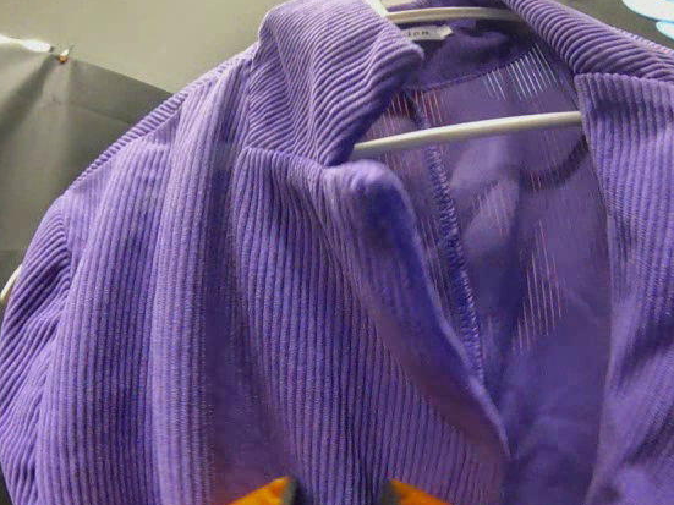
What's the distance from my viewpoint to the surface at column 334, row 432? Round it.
Roughly 11 cm
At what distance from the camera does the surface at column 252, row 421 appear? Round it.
Roughly 11 cm
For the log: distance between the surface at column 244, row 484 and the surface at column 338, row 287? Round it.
Roughly 8 cm
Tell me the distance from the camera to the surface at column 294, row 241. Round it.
Roughly 13 cm
